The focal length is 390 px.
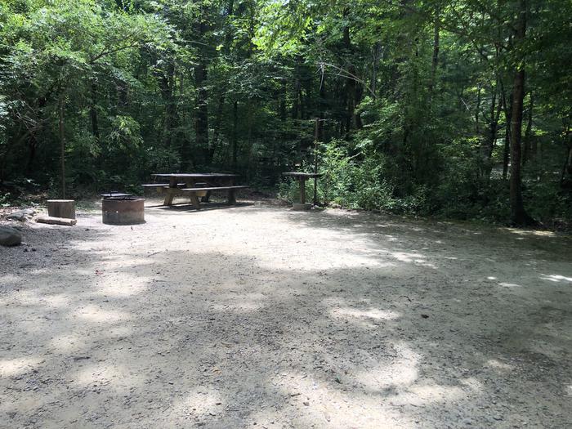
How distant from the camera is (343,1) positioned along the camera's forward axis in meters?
7.78

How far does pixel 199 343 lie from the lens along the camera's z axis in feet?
8.56

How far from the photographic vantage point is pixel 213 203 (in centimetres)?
1178

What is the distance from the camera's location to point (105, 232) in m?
6.57

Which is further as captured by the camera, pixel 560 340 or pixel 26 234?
pixel 26 234

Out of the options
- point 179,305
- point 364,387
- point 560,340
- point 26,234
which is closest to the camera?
point 364,387

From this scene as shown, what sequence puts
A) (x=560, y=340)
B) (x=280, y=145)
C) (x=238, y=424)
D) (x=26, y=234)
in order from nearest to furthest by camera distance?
(x=238, y=424) < (x=560, y=340) < (x=26, y=234) < (x=280, y=145)

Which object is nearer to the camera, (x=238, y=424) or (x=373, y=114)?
(x=238, y=424)

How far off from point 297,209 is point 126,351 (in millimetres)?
8151

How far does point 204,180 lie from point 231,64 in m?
6.82

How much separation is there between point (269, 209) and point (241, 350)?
8094 mm

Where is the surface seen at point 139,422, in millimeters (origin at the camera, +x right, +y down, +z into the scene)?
(-676, 957, 1785)

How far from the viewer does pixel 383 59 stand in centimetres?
1487

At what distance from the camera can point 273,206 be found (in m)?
11.4

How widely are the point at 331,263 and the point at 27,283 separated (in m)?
3.26

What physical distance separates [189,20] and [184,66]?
247 cm

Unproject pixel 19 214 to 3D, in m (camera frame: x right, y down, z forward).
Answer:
(-4.70, 0.00, 6.82)

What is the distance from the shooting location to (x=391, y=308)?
131 inches

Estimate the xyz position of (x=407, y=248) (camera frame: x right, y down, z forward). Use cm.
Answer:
(182, 51, 581)

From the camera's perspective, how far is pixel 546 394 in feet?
6.84

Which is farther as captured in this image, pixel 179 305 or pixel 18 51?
pixel 18 51

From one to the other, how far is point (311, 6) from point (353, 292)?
5.47 metres

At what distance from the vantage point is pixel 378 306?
3371mm
